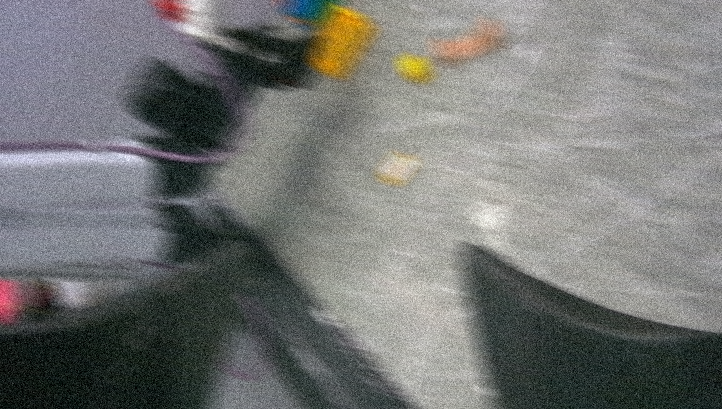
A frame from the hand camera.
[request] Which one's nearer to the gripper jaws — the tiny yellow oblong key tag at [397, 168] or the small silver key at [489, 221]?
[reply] It's the small silver key that's closer.
